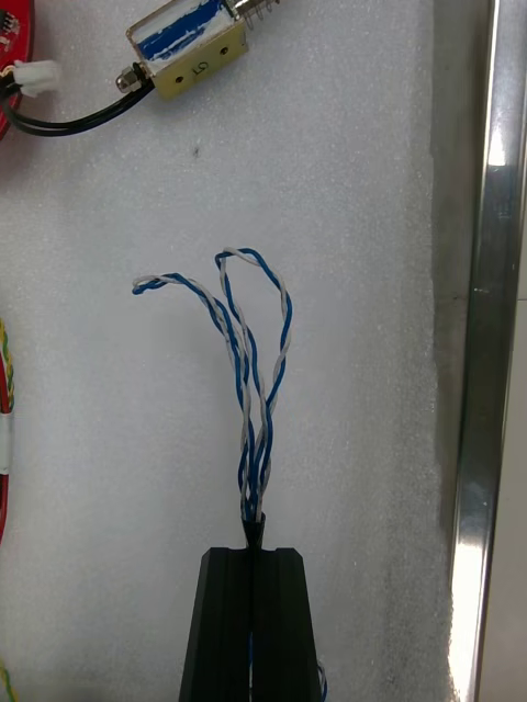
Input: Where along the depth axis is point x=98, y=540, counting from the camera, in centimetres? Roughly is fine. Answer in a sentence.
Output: Seen from the camera, point x=98, y=540 lies at a depth of 16 cm.
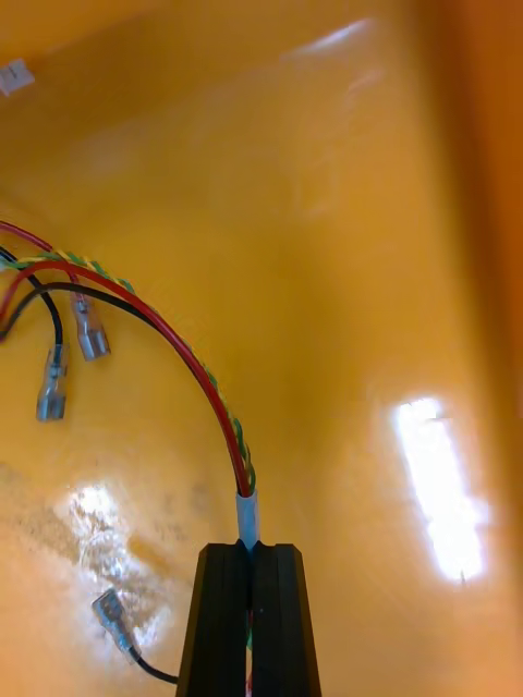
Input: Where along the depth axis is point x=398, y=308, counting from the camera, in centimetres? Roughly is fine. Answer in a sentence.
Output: Seen from the camera, point x=398, y=308 lies at a depth of 11 cm.
